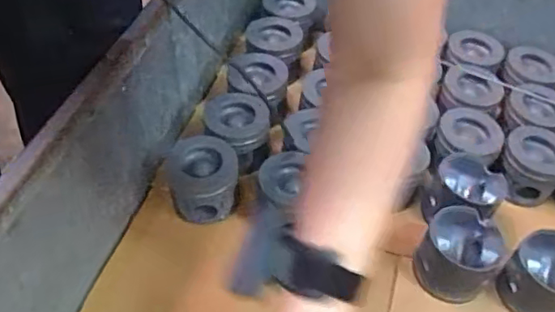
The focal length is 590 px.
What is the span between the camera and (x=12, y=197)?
487 mm

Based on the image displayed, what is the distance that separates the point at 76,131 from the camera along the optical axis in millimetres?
559

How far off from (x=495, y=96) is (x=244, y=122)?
0.38m

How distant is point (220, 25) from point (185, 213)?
335 millimetres

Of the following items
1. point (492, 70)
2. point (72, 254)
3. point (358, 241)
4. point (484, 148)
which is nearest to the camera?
point (358, 241)

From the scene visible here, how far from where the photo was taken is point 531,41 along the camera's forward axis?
94.1 cm

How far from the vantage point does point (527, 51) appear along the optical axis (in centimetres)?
93.3

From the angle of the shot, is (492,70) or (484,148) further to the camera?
(492,70)

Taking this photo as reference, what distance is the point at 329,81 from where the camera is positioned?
0.39 metres

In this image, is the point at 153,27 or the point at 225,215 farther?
the point at 225,215

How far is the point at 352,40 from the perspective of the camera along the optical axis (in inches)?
14.36

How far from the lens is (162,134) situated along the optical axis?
0.79m

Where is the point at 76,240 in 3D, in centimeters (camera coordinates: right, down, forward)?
(-21.2, 8.9, 62.0)

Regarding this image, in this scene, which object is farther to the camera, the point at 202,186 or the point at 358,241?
the point at 202,186

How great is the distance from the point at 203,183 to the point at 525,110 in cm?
47.8

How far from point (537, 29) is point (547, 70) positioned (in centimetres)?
7.0

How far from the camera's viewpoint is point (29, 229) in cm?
52.7

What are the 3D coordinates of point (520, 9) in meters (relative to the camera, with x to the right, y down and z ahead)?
(0.382, -0.230, 0.925)

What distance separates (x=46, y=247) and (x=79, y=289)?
0.11 m

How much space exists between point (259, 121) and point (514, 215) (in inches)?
15.27

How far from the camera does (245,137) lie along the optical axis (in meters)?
0.80

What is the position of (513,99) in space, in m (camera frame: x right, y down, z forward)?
(0.345, -0.083, 0.860)

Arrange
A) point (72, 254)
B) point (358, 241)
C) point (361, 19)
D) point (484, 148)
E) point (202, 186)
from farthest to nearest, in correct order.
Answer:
point (484, 148) > point (202, 186) > point (72, 254) > point (358, 241) > point (361, 19)
